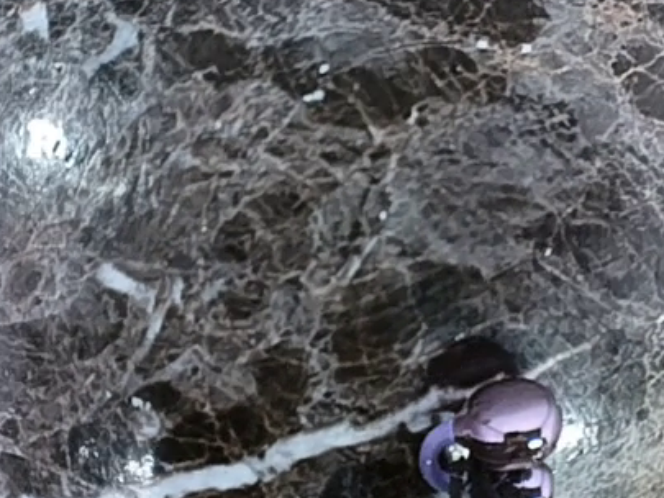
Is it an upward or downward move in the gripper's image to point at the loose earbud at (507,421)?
up
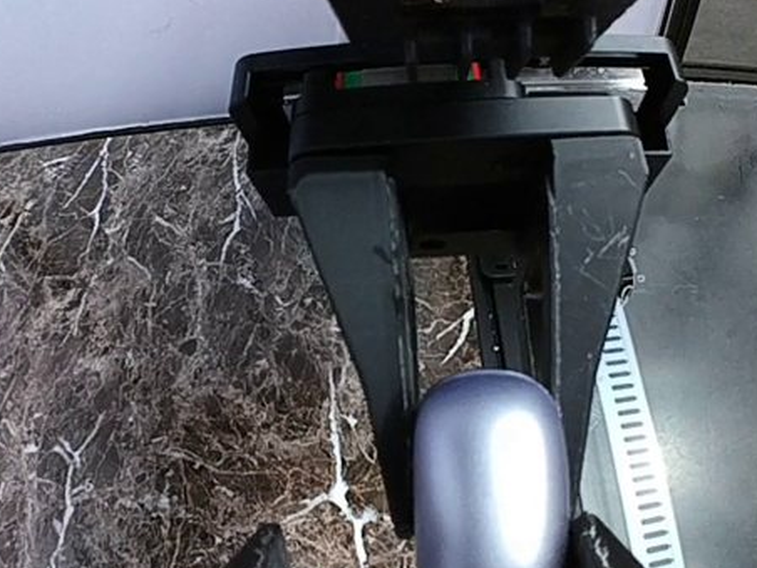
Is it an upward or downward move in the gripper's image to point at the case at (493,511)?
up
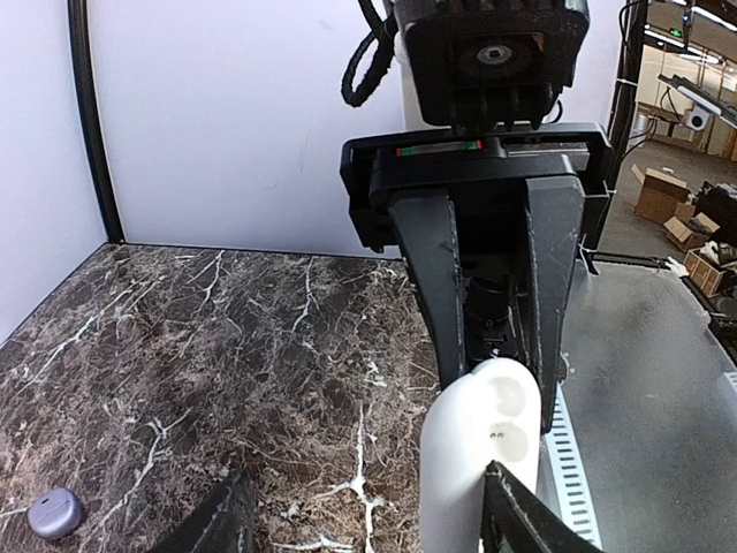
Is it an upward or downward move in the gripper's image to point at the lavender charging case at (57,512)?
down
